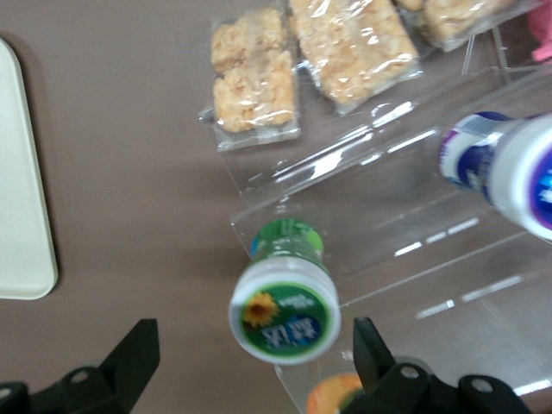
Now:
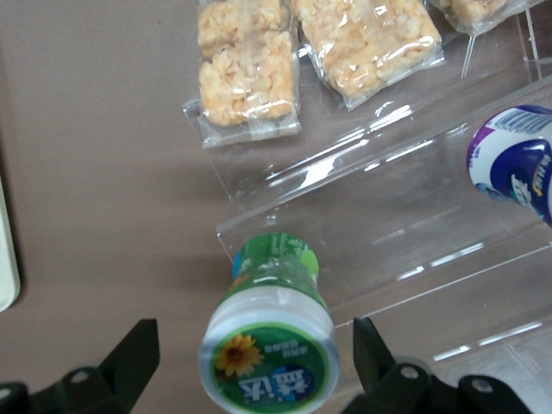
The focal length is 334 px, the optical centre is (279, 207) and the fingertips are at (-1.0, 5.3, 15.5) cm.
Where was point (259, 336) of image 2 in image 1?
[275, 294]
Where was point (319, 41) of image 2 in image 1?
[315, 57]
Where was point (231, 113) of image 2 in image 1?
[241, 121]
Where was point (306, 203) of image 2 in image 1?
[308, 196]
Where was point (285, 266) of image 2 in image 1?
[293, 242]
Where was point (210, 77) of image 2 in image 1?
[223, 91]
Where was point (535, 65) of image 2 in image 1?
[502, 74]
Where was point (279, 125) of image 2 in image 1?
[282, 131]
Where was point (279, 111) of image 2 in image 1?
[282, 119]
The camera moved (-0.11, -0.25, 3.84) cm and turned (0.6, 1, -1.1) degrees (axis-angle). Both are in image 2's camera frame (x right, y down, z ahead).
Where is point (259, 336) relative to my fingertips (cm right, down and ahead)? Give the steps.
Same point in image 1: (275, 294)
Lens distortion: small
Corrected for the turn = (275, 294) rotated by (-0.6, -1, 1.1) degrees = (267, 298)
Disparity in y = 298 - 336 = -38 px
Pixels from centre = 298 - 207 = 91 px
Depth = (focal length * move down - pixels from centre * move ahead) / disparity = (334 * (-0.25) - 91 * 3.84) / (-38) = (-83.5 - 349.44) / (-38) = -432.94 / (-38) = 11.4 cm
Right of the camera = (x - centre x) * depth / focal length = (259 - 279) * 11.4 / 334 = -0.7 cm
Down from the camera = (y - centre y) * depth / focal length = (336 - 207) * 11.4 / 334 = 4.4 cm
From the fingertips = (right, down, depth) - fingertips = (-0.7, 4.4, 11.4) - (-1.0, 5.3, 15.5) = (0.3, -0.9, -4.1) cm
Would the fingertips close on that exact spot? maybe
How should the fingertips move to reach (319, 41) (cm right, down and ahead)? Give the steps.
Same point in image 1: (315, 57)
Lens distortion: small
Corrected for the turn = (315, 57) rotated by (-0.6, -1, 1.1) degrees = (312, 62)
Disparity in y = 62 - 41 = 21 px
Pixels from centre = 62 - 207 = -145 px
Depth = (focal length * move down - pixels from centre * move ahead) / disparity = (334 * (-0.25) - (-145) * 3.84) / 21 = (-83.5 - (-556.8)) / 21 = 473.3 / 21 = 22.5 cm
Right of the camera = (x - centre x) * depth / focal length = (319 - 279) * 22.5 / 334 = 2.7 cm
Down from the camera = (y - centre y) * depth / focal length = (41 - 207) * 22.5 / 334 = -11.2 cm
From the fingertips = (right, down, depth) - fingertips = (2.7, -11.2, 22.5) - (-1.0, 5.3, 15.5) = (3.7, -16.5, 7.0) cm
Would the fingertips close on that exact spot? no
